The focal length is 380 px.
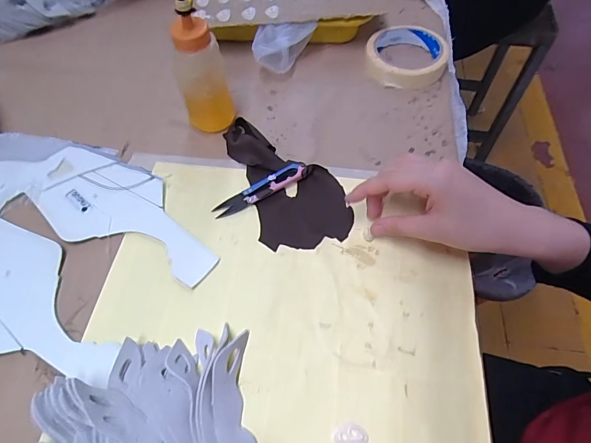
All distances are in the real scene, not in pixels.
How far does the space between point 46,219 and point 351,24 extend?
399 mm

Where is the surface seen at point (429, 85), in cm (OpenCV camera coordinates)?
(15.9, -16.1, 45.5)

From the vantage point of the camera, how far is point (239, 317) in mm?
314

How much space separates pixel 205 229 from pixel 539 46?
101.2cm

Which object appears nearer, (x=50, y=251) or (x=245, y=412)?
(x=245, y=412)

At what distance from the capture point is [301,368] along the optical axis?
0.294m

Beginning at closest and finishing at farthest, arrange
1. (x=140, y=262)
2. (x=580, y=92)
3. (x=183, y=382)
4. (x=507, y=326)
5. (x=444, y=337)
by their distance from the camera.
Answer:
1. (x=183, y=382)
2. (x=444, y=337)
3. (x=140, y=262)
4. (x=507, y=326)
5. (x=580, y=92)

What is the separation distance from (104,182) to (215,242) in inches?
5.38

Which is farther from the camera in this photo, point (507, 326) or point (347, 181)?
point (507, 326)

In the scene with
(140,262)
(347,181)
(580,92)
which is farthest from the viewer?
(580,92)

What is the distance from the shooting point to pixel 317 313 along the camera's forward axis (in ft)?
1.036

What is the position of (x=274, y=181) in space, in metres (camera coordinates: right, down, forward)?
(-0.021, -0.039, 0.379)

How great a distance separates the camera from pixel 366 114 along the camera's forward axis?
433 millimetres

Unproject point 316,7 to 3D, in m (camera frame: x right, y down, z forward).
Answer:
(0.026, -0.260, 0.466)

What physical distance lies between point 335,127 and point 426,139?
0.099m

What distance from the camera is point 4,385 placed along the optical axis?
293 mm

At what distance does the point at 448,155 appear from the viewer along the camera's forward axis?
1.332ft

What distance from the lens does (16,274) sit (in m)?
0.339

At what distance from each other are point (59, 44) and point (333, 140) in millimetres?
406

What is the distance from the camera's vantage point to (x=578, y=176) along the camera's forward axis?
129.3 centimetres

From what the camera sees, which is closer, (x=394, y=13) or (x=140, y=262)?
(x=140, y=262)

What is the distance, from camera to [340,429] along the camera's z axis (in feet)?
0.900

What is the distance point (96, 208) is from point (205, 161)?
0.379 feet
